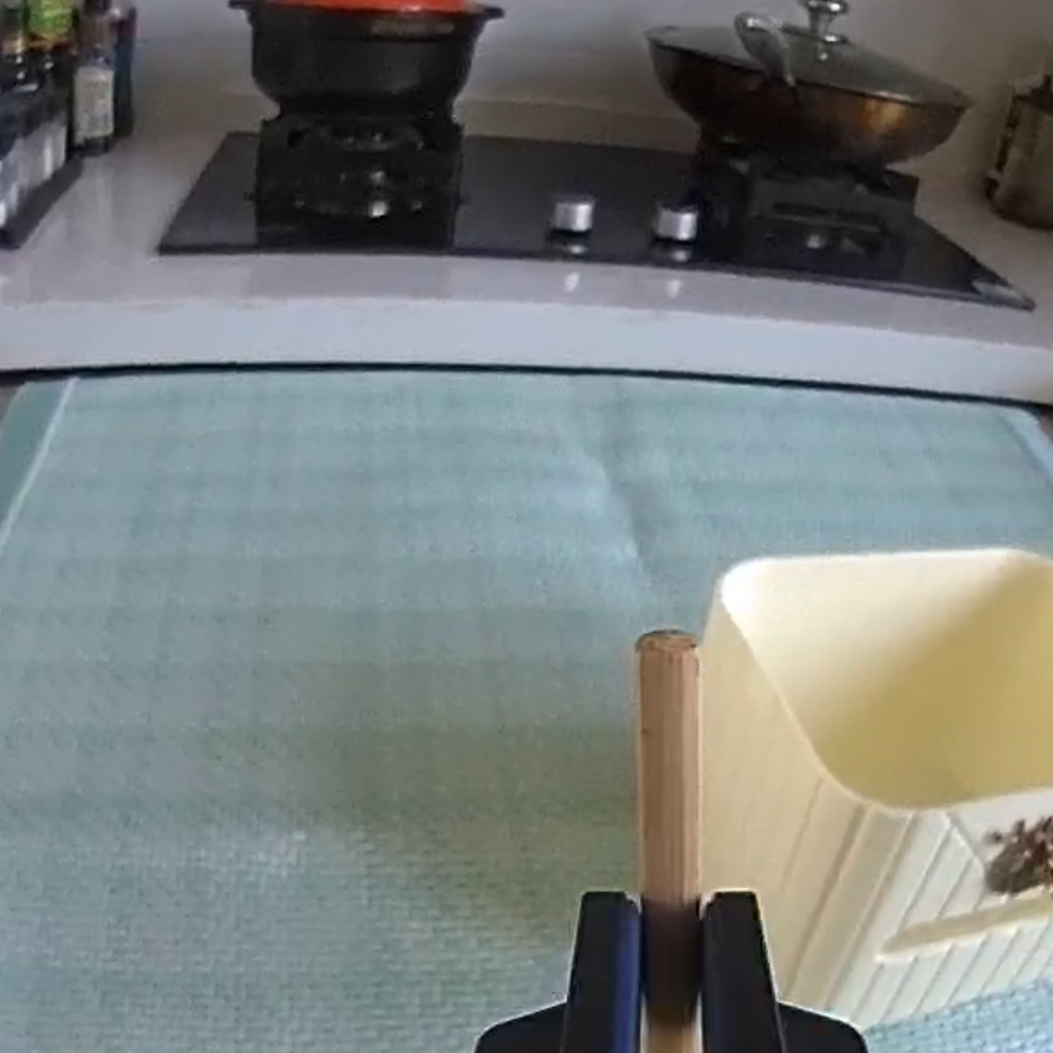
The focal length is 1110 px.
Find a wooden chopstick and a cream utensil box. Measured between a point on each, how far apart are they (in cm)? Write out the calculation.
Wooden chopstick: pixel (662, 659), depth ≈ 13.7 cm
Cream utensil box: pixel (951, 747), depth ≈ 47.7 cm
Gap across the image ≈ 13.6 cm
Depth gap = 47.7 - 13.7 = 34.0 cm
Straight-line distance = √(gap across the image² + depth gap²) = √(13.6² + 34.0²) = 36.6 cm
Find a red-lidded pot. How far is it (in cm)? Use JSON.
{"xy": [374, 34], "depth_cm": 80.3}
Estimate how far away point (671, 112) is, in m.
1.218
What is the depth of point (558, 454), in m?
0.692
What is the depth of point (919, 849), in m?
0.318
